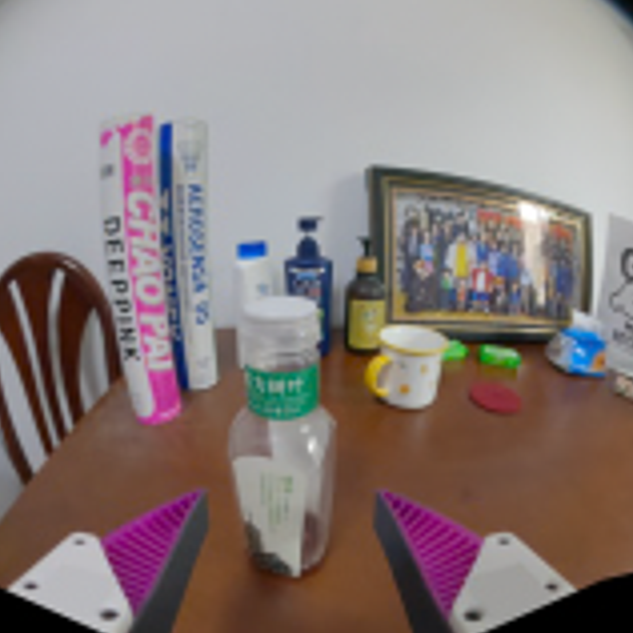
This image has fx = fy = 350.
Operator: Is the distance from the camera to the brown wooden table at pixel (546, 498) smaller than the distance from the camera to the yellow-rimmed white mug at pixel (410, 366)? (yes/no)
Robot: Yes.
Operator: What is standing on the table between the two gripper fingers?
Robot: A clear bottle with a white lid
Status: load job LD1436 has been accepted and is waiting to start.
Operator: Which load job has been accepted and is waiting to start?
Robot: The load job waiting to start is LD1436.
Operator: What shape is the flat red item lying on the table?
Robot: Round, like a disc
Operator: Distance of the yellow-rimmed white mug at pixel (410, 366) relative to the wooden chair at pixel (42, 350)? Round it.
Robot: 73 cm.
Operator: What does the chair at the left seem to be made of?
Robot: The chair seems to be made of wood.
